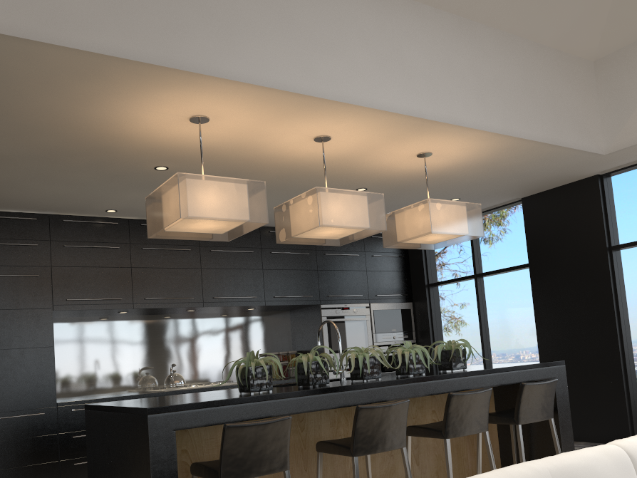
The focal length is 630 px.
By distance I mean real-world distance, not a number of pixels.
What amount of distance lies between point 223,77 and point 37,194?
2.56 meters

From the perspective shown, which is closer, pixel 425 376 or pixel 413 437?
pixel 425 376

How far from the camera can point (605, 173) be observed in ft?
19.5

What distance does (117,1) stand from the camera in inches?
125

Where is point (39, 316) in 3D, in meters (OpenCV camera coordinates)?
(-2.45, 0.69, 5.53)

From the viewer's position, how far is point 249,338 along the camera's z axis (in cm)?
737

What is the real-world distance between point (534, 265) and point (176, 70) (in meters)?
4.48

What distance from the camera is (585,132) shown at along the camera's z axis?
5.24m

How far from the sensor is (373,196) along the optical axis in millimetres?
4221

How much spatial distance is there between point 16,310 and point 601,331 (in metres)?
5.28

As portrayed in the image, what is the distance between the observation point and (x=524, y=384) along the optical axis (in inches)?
161

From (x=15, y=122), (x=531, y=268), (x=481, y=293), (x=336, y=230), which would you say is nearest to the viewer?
(x=15, y=122)

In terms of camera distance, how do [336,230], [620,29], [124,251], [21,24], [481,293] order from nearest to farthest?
[21,24]
[336,230]
[620,29]
[124,251]
[481,293]

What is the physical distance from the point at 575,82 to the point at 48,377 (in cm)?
513

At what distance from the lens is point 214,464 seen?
308 cm

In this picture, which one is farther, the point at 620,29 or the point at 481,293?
the point at 481,293

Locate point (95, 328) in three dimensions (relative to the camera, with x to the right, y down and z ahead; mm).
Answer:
(-2287, 916, 6436)

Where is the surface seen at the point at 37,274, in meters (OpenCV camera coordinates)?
(-2.49, 0.32, 5.60)

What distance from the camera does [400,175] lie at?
5.48 m

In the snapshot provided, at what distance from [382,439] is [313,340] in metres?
3.89

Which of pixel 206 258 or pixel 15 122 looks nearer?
pixel 15 122

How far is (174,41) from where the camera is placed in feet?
10.8

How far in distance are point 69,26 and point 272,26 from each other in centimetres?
112
